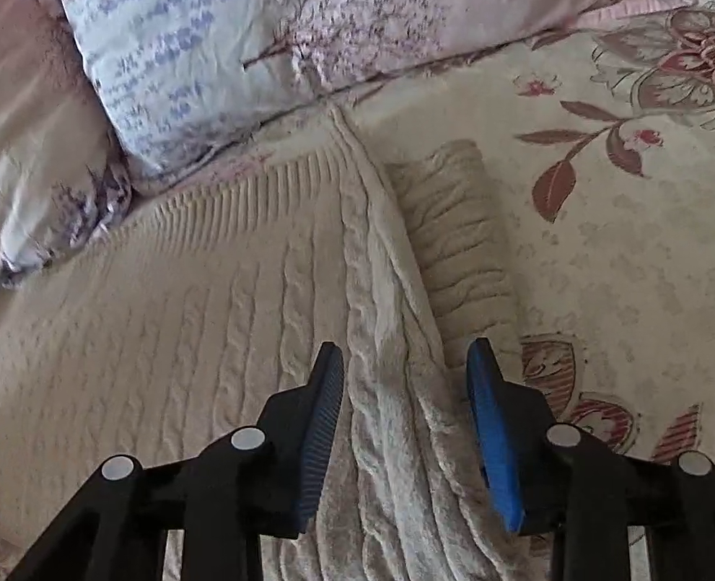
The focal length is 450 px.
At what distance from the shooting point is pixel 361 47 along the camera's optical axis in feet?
0.823

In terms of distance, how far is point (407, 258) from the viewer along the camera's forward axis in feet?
0.531

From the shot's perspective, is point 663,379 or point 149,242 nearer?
point 663,379

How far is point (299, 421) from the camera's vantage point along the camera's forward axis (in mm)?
94

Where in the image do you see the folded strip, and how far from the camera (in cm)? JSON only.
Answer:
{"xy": [400, 386], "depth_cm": 13.2}

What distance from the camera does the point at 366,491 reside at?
0.120 m

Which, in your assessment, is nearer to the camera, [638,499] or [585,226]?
[638,499]

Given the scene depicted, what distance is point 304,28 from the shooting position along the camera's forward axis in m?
0.244

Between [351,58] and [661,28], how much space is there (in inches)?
8.48

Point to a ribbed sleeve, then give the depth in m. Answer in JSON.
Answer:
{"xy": [457, 234], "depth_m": 0.169}

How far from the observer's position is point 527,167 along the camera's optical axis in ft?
0.635

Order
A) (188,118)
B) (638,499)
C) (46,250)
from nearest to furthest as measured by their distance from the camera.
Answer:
(638,499) → (188,118) → (46,250)

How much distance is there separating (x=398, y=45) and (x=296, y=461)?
0.254 metres

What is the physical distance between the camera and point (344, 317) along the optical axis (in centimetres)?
16.1

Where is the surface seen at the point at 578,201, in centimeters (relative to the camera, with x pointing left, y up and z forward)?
(-9.4, 3.7, 17.0)

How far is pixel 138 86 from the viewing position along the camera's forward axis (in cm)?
27.0

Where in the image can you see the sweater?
(154, 321)

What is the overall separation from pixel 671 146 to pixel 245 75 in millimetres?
259

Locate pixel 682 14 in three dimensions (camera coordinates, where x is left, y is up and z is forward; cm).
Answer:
(-22.7, 19.0, 20.4)
